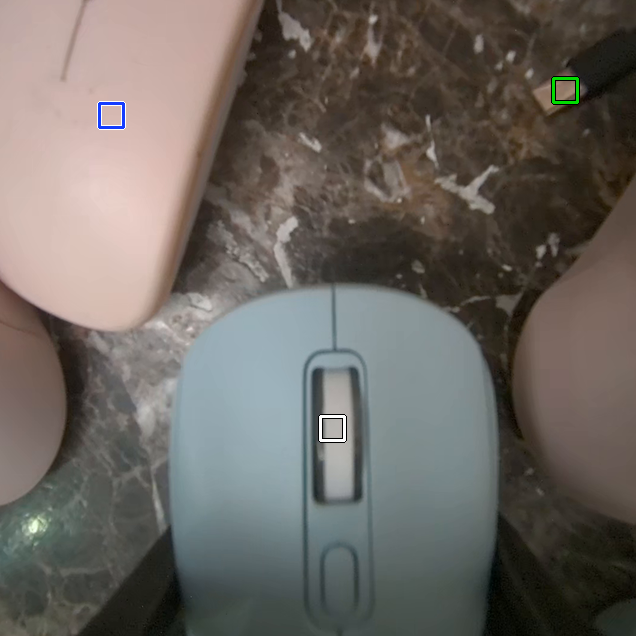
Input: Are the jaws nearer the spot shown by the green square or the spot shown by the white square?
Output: the spot shown by the white square
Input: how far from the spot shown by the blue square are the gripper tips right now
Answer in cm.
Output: 9.6 centimetres
